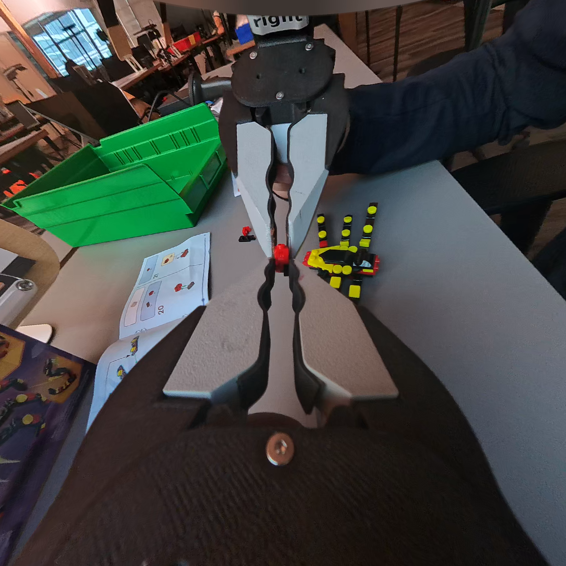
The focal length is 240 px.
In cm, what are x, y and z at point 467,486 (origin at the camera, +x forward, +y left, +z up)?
(4.8, -3.7, -4.1)

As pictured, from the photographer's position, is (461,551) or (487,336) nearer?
(461,551)

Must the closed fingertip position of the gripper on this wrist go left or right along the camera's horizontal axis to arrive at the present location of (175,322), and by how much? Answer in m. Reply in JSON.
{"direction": "left", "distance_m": 0.107}

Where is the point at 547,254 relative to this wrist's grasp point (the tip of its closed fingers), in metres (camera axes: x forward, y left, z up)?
(0.061, -0.237, 0.011)

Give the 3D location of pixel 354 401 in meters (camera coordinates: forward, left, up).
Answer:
(0.063, -0.019, -0.031)

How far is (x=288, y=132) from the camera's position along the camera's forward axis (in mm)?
163

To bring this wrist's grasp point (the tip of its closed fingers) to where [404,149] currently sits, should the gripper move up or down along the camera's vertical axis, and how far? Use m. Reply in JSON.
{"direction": "up", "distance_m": 0.143}

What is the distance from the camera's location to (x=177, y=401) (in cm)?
6.3

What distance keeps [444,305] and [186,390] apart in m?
0.184

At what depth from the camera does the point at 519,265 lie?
17.8 centimetres

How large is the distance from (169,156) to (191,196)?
0.707ft

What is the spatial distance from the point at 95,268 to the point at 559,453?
19.64 inches

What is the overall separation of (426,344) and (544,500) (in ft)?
0.268

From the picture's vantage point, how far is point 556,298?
0.516 feet

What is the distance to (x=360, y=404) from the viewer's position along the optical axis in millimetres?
62

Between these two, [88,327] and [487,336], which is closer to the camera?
[487,336]

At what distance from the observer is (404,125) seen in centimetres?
26.6

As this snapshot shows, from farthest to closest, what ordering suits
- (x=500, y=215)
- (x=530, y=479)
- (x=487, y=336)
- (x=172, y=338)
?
(x=500, y=215)
(x=487, y=336)
(x=530, y=479)
(x=172, y=338)

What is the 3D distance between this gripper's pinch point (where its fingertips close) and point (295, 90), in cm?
11.8

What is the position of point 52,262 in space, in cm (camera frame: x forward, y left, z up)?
(27.6, 26.8, 2.3)

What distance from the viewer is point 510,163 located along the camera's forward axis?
30.8 cm

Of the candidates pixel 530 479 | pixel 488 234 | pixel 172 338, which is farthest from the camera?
pixel 488 234

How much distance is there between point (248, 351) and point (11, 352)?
214 millimetres

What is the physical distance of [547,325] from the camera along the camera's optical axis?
0.149m

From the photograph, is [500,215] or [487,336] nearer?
[487,336]

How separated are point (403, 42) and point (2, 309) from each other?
4729mm

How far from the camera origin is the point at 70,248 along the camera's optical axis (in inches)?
17.21
